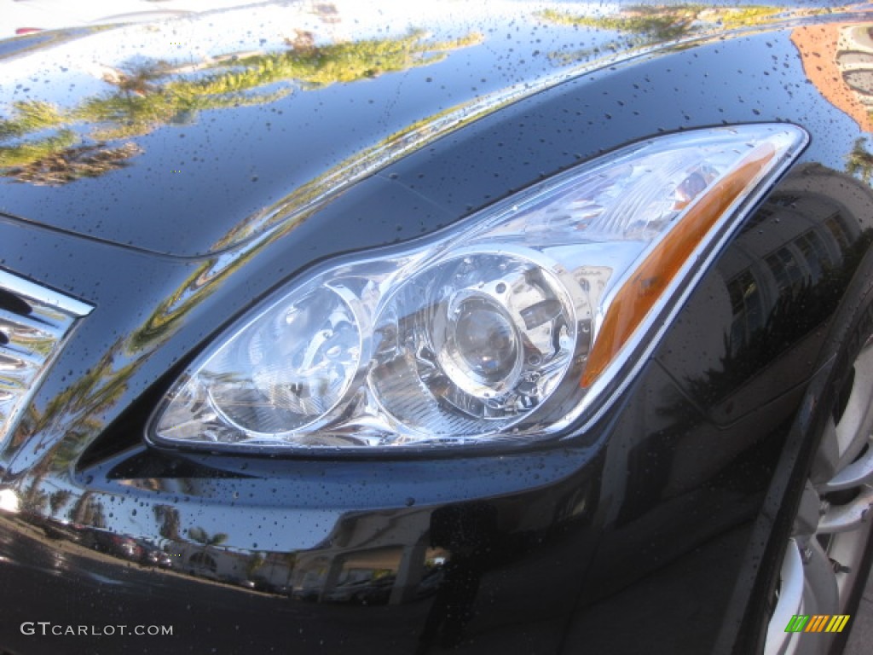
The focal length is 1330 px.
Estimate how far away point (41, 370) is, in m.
1.072
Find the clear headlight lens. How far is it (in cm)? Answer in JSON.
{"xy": [484, 308], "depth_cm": 106.0}
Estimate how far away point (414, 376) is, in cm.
105.4
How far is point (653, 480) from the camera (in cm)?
105.8
